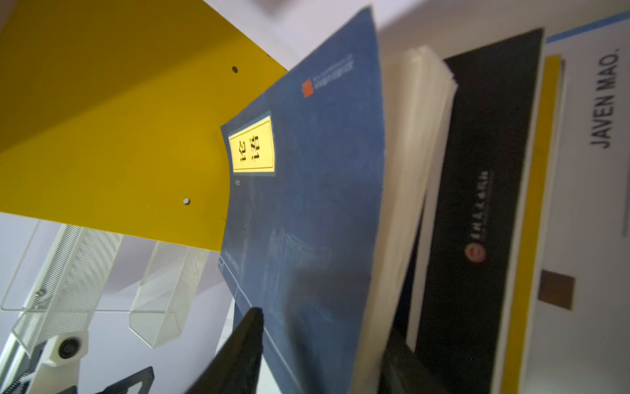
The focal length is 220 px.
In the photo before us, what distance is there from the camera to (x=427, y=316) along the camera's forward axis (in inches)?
3.47

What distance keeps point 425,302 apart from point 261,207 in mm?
100

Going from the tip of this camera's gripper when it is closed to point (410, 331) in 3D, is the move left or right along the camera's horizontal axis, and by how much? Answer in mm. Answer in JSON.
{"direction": "right", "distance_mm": 40}

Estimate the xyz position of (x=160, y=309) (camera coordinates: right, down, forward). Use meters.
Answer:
(-0.369, 0.271, 0.538)

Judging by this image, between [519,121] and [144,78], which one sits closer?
[519,121]

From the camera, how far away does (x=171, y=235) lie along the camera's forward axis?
195mm

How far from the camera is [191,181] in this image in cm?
20.1

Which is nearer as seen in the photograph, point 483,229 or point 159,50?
point 483,229

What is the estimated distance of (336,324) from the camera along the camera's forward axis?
0.07 meters

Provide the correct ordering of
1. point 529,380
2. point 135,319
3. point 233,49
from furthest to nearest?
point 135,319 > point 233,49 > point 529,380

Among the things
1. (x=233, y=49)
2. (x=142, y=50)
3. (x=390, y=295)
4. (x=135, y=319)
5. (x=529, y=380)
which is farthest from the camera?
(x=135, y=319)

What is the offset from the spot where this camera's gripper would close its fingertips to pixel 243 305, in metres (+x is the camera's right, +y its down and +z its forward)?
(-0.043, 0.020, 0.050)

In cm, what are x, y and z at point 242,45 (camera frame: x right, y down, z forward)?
(-6.9, -13.6, 22.1)

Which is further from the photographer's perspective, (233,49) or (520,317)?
(233,49)

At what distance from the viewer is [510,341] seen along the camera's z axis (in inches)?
2.99

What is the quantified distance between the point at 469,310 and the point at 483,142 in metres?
0.06

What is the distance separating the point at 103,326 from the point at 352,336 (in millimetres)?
724

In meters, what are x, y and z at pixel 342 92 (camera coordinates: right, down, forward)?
(0.010, -0.030, 0.073)

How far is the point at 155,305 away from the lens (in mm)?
541

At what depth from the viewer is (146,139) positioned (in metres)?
0.18

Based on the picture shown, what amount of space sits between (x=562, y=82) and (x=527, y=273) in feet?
0.25

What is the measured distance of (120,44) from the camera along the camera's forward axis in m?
0.17

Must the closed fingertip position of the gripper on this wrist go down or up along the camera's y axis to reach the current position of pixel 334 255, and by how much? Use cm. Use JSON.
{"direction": "up", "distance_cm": 2.9}

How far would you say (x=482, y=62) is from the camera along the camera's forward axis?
9.4 centimetres

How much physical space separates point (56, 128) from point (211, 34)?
0.14 m

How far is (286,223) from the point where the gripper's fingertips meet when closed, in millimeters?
40

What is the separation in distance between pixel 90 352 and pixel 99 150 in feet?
2.04
